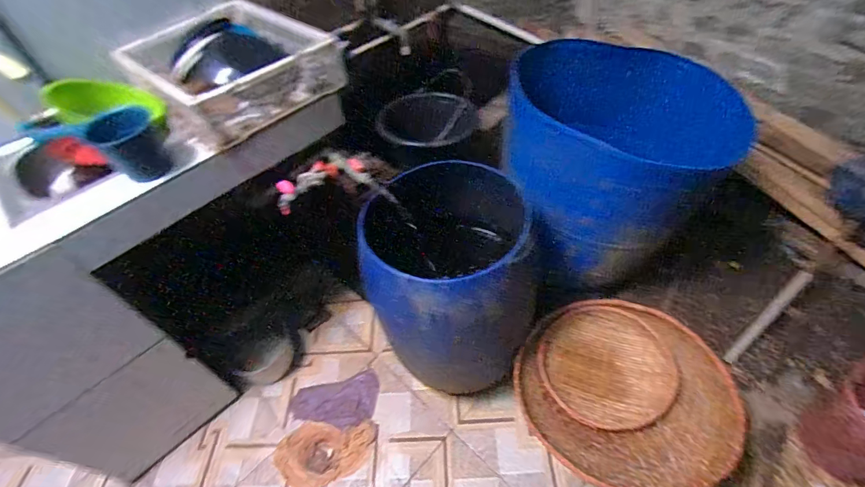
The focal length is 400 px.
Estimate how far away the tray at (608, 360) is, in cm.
120.2
